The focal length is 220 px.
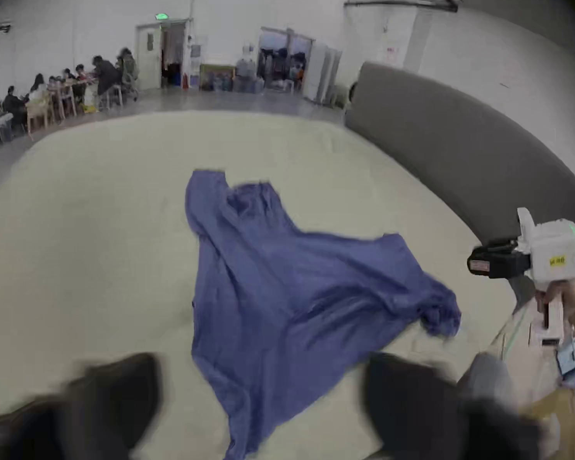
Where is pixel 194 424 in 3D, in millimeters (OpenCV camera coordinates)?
(-101, 226, 171)

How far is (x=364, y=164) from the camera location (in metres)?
0.90

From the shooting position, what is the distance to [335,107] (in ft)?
20.66

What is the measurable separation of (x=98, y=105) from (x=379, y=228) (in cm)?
498.5

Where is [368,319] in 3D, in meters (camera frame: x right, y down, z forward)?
(0.138, 0.145, 0.333)

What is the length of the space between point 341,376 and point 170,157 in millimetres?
702

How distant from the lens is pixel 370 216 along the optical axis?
1.900ft

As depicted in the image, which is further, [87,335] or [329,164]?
[329,164]

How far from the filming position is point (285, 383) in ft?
0.78

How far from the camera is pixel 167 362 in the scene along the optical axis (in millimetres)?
217

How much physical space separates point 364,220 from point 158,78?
7.06 metres

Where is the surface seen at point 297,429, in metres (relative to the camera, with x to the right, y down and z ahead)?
(0.023, 0.247, 0.198)

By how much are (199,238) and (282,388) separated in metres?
0.28

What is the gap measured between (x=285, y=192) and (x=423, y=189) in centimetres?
72.3

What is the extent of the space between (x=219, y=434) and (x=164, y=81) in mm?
7557

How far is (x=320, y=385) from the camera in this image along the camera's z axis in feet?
0.79

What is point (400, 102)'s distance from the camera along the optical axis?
98.6 centimetres

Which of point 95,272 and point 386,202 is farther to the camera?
point 386,202

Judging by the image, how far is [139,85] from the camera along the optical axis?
14.642ft

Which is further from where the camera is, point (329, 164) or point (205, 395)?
point (329, 164)

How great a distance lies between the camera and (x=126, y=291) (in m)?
0.27

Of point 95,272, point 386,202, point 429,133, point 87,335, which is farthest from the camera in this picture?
point 429,133

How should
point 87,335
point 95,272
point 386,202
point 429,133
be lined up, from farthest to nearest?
1. point 429,133
2. point 386,202
3. point 95,272
4. point 87,335
